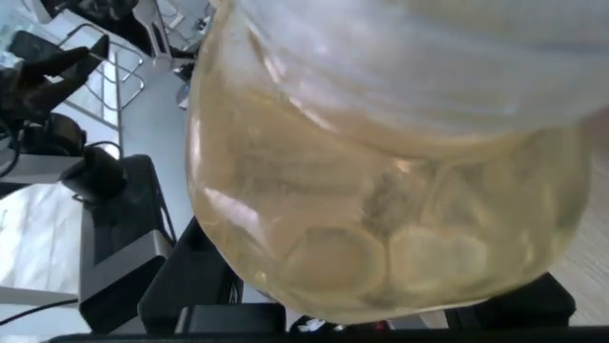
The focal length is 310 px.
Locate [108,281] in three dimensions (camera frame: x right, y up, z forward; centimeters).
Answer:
(-28.8, -16.5, 45.2)

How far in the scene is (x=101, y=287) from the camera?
0.450 m

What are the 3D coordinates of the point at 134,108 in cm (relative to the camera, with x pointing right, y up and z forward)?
(-146.5, 52.9, 267.2)

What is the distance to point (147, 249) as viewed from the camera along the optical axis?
18.30 inches

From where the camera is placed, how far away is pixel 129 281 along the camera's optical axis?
450 millimetres

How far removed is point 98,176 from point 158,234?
0.153 metres

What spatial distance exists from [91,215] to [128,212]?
77 millimetres

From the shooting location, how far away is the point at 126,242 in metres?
0.486

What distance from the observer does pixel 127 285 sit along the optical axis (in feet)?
1.477

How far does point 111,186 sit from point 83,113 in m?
2.557

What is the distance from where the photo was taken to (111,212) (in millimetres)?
531

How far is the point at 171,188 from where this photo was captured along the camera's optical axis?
191.2 cm

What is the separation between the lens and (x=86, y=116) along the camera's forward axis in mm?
2549

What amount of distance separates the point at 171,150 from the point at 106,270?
69.25 inches

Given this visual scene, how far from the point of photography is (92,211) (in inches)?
21.41

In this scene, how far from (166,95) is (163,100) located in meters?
0.049

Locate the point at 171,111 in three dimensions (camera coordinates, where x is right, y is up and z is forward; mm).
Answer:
(-993, 431, 2326)
